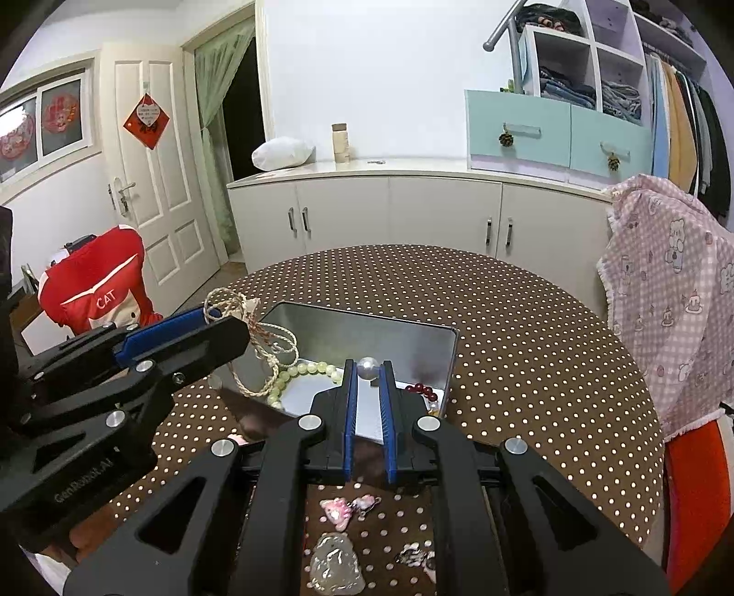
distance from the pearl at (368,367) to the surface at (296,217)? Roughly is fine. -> Approximately 1.07 metres.
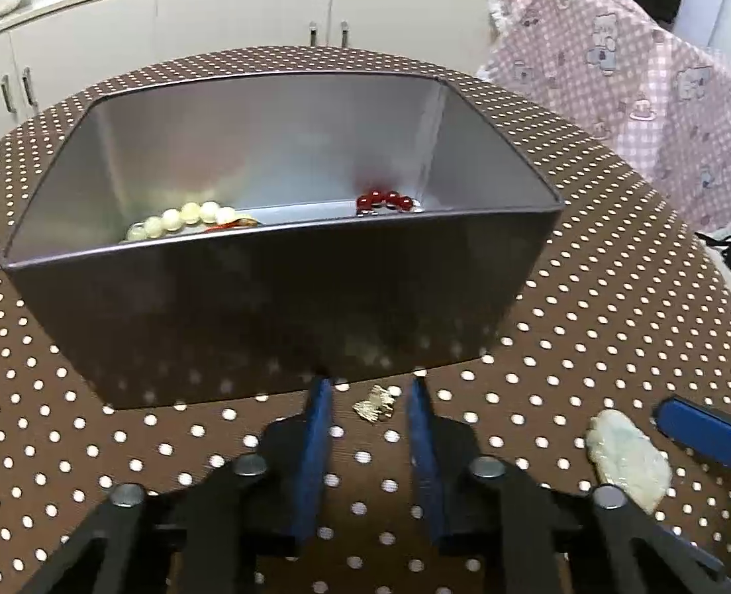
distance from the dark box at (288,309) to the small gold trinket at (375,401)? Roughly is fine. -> Approximately 0.05 metres.
